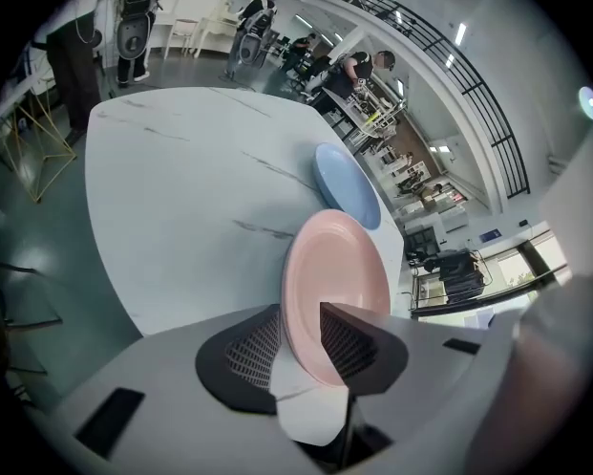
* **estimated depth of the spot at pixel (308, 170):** 299 mm.
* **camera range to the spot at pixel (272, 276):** 177 mm.
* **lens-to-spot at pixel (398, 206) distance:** 3983 mm.
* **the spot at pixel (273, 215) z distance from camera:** 209 mm.
